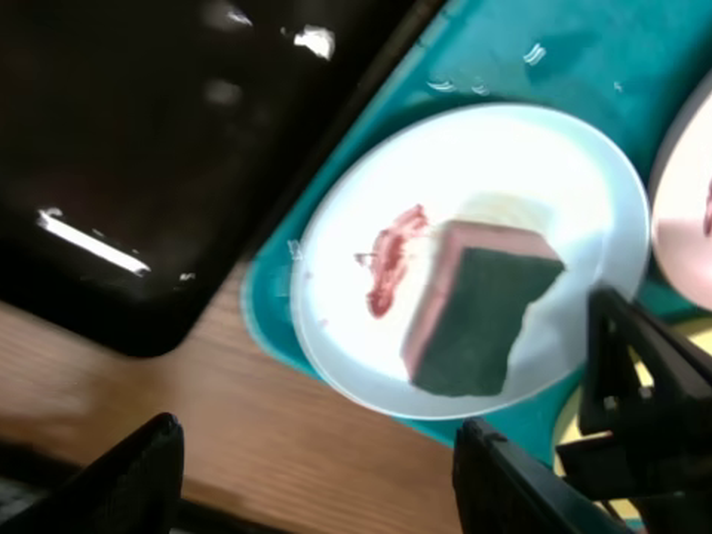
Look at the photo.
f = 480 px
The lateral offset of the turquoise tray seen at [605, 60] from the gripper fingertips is 5.2 inches to the right.
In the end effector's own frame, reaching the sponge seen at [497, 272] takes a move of 3.4 inches to the right, 1.3 inches down and 5.5 inches forward.
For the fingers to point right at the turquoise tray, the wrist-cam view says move up.
